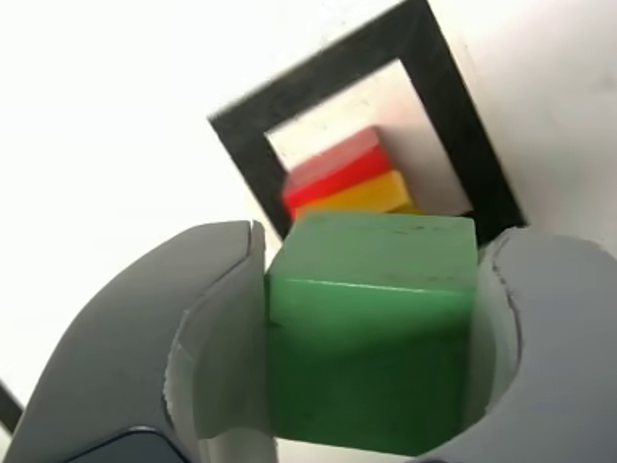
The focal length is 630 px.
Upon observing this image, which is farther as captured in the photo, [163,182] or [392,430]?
[163,182]

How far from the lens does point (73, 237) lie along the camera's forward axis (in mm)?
286

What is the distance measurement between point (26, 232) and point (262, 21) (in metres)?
0.144

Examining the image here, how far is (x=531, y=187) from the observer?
27.2 cm

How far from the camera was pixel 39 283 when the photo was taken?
0.295 m

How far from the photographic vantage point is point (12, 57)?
10.24 inches

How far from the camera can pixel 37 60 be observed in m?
0.260

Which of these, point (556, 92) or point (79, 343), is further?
point (556, 92)

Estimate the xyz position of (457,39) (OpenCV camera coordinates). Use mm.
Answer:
(57, -74, 253)

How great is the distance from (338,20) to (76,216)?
0.467 ft

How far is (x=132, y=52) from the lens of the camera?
25.8cm

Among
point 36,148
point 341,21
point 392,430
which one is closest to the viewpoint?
point 392,430

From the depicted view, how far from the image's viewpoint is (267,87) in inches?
10.29

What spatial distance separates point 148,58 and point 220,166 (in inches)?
2.07

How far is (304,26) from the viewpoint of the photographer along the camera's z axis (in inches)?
9.97

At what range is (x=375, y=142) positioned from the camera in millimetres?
234

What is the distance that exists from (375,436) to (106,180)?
198 millimetres

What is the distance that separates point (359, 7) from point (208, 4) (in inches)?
2.31

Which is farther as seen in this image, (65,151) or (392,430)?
(65,151)

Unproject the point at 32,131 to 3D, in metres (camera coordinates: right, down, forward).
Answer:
(-0.120, -0.044, 0.270)

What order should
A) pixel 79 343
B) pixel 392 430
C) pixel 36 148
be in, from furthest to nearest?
pixel 36 148
pixel 392 430
pixel 79 343

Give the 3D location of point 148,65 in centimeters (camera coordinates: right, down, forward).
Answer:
(-6.6, -6.8, 25.9)

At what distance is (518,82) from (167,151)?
145mm
